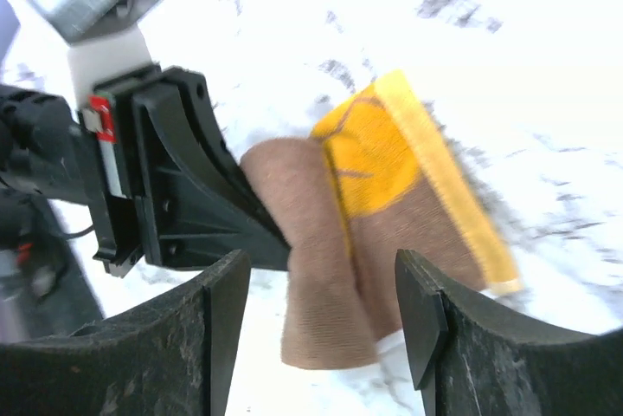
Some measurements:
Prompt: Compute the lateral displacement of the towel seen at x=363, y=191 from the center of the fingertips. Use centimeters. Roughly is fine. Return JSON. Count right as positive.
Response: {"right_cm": 2}

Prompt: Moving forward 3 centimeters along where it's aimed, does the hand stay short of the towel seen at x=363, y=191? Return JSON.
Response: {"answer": true}

